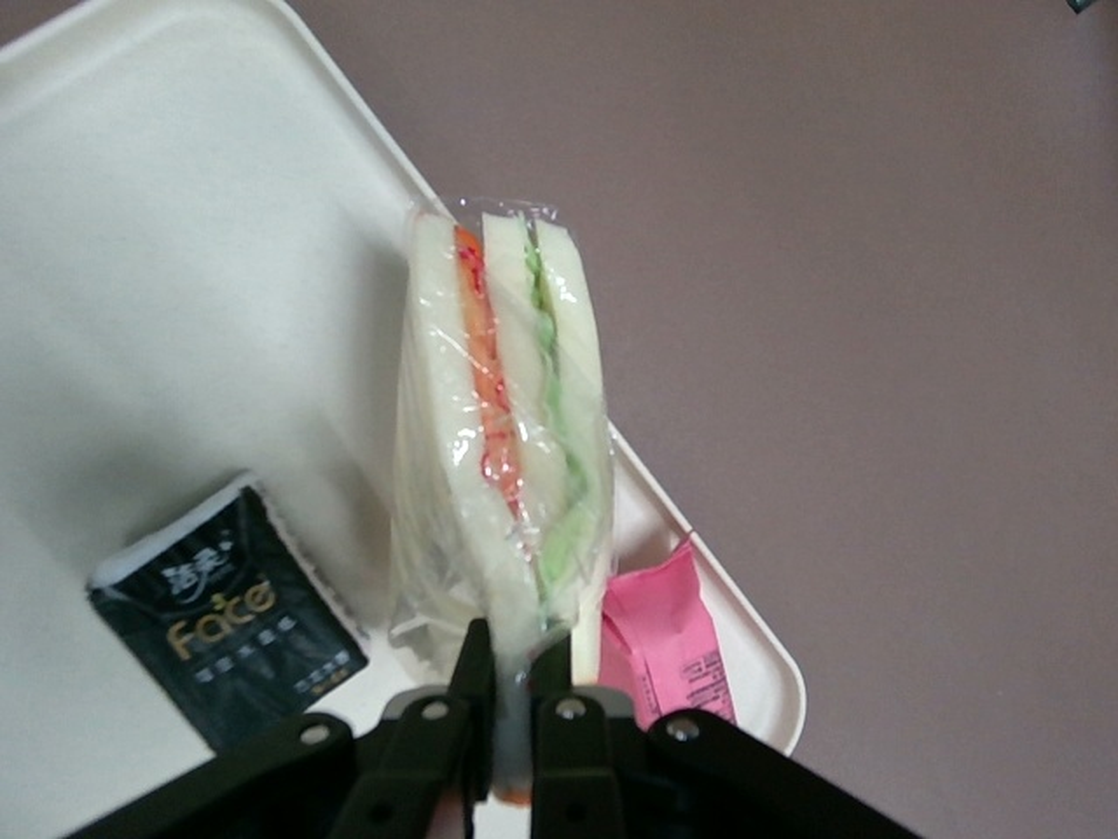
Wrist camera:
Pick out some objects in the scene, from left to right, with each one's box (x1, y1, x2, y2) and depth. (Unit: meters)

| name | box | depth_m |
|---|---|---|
| white tray | [0, 0, 805, 837] | 0.225 |
| black tissue packet | [87, 474, 367, 752] | 0.205 |
| pink packet | [599, 538, 735, 729] | 0.249 |

